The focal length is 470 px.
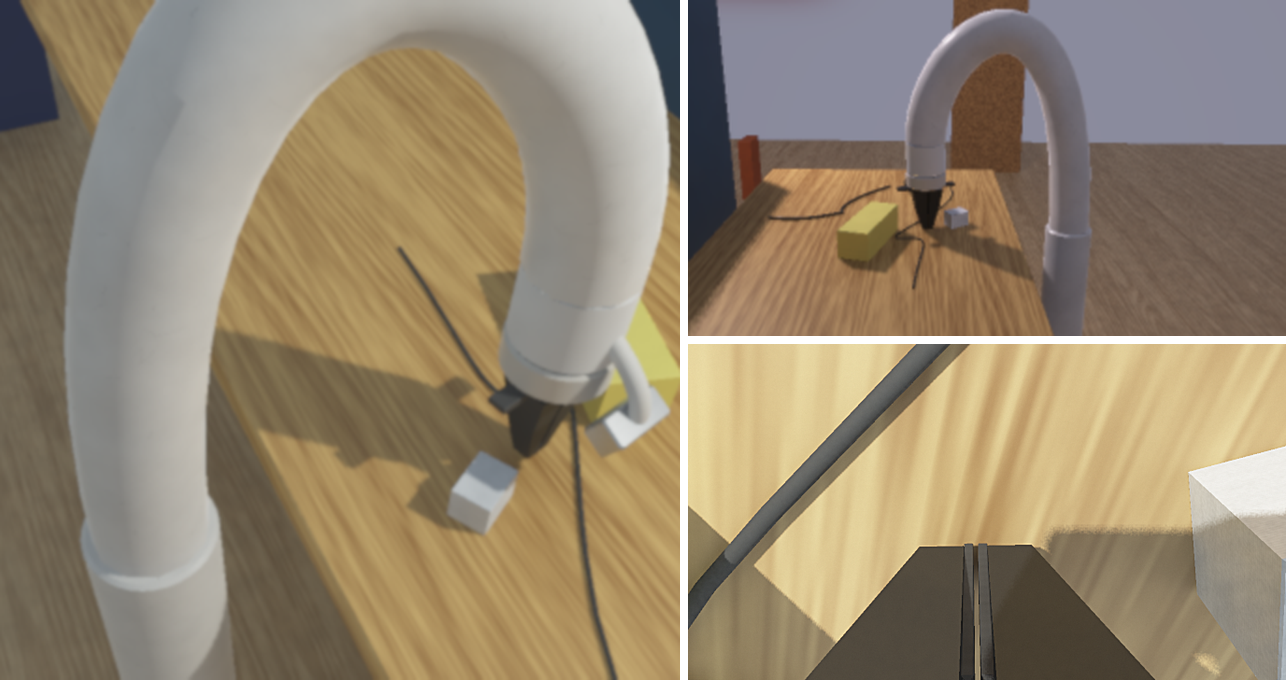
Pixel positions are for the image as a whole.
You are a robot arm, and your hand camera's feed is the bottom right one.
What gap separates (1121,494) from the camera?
0.089 meters

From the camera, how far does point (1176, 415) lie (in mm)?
82

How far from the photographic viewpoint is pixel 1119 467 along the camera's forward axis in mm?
86

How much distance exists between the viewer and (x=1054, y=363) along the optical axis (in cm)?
7.6

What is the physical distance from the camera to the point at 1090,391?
0.079 m

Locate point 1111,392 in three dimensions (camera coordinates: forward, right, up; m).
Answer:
(0.079, 0.021, 0.020)

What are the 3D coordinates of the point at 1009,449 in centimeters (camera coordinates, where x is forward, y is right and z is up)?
(8.3, 0.4, 1.1)

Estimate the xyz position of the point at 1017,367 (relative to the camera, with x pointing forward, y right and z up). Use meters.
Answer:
(0.076, 0.005, 0.024)

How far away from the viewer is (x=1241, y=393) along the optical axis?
8.0cm

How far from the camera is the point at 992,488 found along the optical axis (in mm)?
87

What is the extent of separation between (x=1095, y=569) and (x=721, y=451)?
73 mm

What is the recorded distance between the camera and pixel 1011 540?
92 millimetres

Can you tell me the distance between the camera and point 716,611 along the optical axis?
9.7cm
